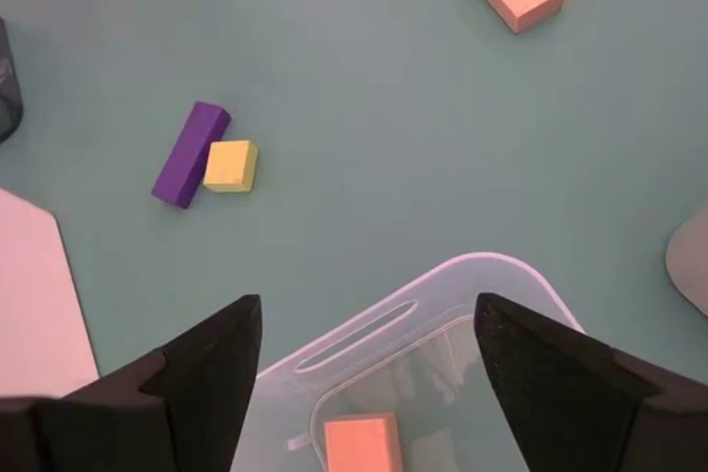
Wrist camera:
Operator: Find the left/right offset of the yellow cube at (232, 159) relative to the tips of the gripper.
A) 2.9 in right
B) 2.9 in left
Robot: B
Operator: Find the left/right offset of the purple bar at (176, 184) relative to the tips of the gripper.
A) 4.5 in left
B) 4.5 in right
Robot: A
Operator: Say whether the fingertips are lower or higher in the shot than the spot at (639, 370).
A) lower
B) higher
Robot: B
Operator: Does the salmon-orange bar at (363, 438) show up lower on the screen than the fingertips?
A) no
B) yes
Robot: B
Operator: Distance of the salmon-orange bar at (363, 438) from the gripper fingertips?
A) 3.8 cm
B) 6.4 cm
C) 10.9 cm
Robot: C
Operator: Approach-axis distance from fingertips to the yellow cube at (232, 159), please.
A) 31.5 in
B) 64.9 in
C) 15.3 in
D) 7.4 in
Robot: D
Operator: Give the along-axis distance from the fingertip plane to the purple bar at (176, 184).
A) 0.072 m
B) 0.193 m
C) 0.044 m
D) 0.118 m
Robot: B
